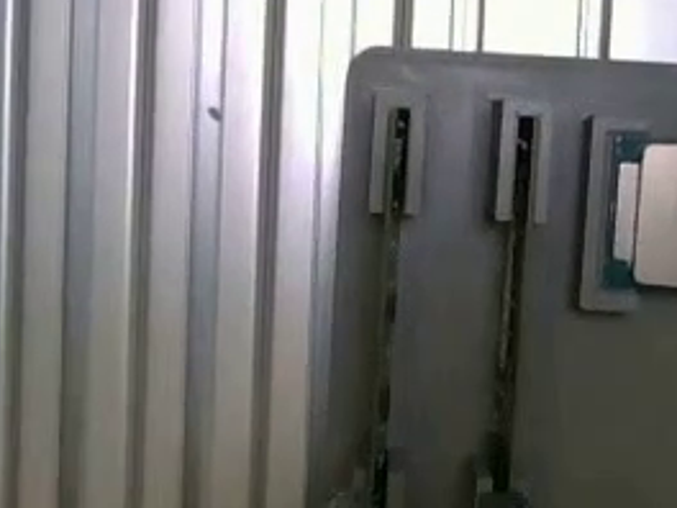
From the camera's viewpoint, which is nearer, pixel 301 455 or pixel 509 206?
pixel 509 206

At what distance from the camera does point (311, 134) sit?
0.316m

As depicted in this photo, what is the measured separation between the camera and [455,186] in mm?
309

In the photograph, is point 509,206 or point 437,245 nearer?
point 509,206

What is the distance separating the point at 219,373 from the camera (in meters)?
0.323

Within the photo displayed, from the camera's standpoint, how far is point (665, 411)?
1.028 feet

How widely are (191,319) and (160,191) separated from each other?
0.138ft

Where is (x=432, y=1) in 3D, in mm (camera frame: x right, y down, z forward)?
(29, -79, 311)

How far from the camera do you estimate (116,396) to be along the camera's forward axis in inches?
12.77

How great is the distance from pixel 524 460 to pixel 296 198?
0.108 meters

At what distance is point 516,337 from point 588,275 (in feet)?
0.097

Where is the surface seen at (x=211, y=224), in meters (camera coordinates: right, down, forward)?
(-0.040, -0.010, 0.321)

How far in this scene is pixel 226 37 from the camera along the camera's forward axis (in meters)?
0.314

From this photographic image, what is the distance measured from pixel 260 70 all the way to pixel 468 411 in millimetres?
124

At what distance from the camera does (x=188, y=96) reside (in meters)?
0.317

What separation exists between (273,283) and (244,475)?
0.205ft

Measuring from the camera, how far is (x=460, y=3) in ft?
1.023

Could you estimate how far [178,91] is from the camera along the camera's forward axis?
0.316m

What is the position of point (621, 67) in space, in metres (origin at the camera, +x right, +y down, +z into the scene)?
(0.086, -0.057, 0.305)

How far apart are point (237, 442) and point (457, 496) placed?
71 mm
